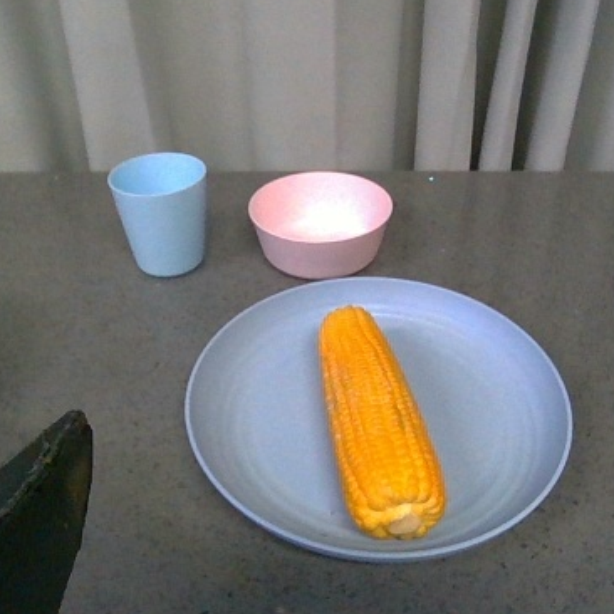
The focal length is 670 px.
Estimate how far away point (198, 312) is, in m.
0.506
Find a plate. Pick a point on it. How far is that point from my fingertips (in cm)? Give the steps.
Where the fingertips would meet: at (363, 426), depth ≈ 10.0 cm
Plate: at (487, 386), depth ≈ 42.1 cm
Ahead = object depth - fingertip depth = 42.1 - 10.0 = 32.1 cm
Right of the fingertips ≈ 10.3 cm
Down from the fingertips ≈ 4.7 cm
Straight-line distance = √(ahead² + right² + down²) = √(32.1² + 10.3² + 4.7²) = 34.0 cm
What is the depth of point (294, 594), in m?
0.318
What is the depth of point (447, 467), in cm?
37.3
